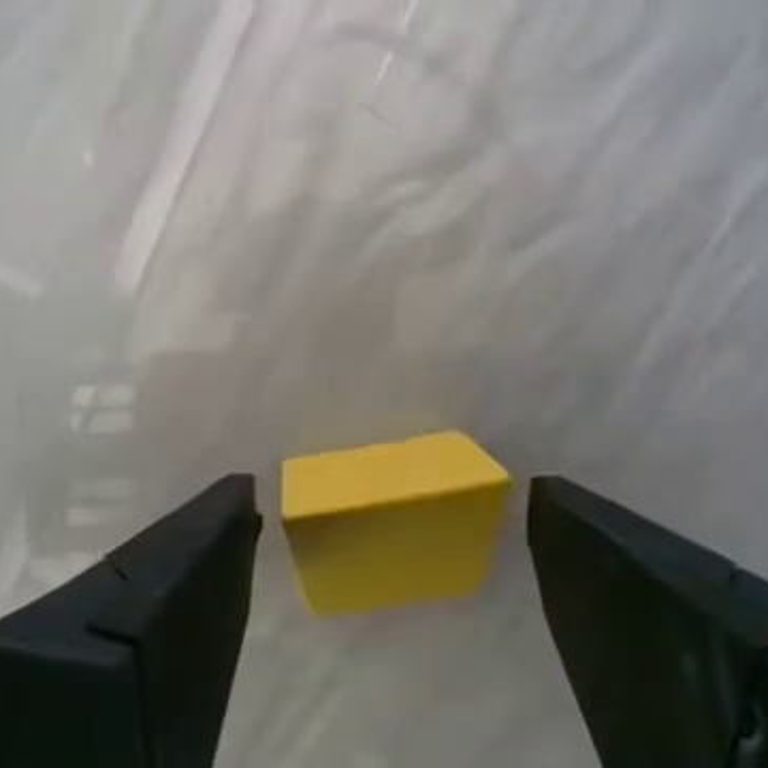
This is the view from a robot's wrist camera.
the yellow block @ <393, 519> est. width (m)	0.031
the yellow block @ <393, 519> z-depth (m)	0.098
